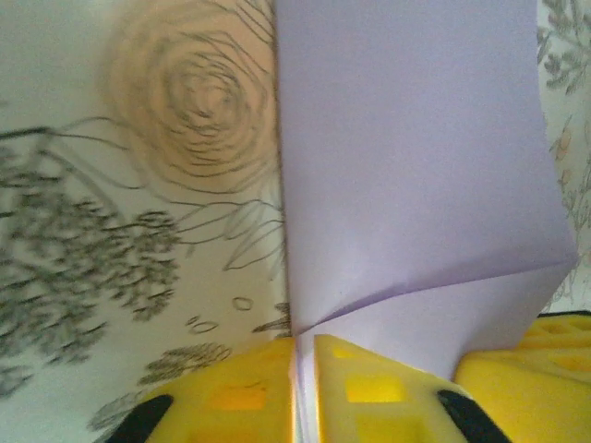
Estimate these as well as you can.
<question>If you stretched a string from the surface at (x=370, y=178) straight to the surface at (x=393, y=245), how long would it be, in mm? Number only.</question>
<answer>25</answer>
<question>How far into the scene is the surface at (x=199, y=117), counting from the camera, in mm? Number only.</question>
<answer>70</answer>
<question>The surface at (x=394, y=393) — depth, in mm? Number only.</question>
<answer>67</answer>
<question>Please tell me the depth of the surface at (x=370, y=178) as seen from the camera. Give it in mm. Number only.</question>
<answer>99</answer>
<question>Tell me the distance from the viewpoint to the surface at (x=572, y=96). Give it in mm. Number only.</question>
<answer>152</answer>
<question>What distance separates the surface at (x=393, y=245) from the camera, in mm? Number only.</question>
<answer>111</answer>
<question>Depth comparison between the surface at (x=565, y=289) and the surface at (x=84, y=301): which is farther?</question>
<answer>surface at (x=565, y=289)</answer>
